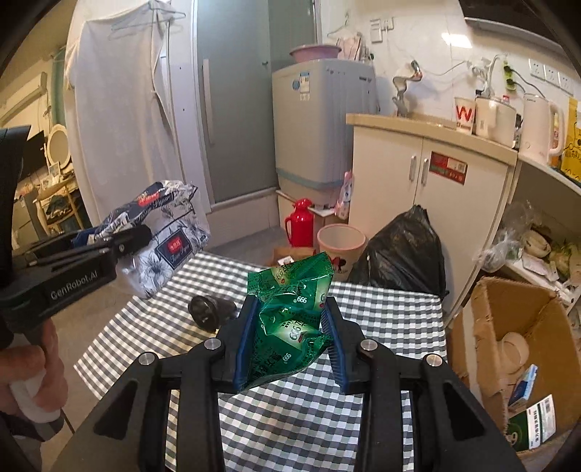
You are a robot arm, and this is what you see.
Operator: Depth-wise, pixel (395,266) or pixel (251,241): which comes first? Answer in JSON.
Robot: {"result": "pixel (395,266)"}
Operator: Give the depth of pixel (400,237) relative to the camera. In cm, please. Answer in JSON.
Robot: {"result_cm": 76.0}
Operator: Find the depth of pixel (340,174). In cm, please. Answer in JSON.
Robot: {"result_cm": 109.1}
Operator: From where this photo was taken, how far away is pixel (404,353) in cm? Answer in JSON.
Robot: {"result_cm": 26.9}
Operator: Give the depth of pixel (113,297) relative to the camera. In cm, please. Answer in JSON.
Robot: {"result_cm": 105.3}
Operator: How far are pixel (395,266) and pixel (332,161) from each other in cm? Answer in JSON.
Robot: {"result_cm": 58.6}
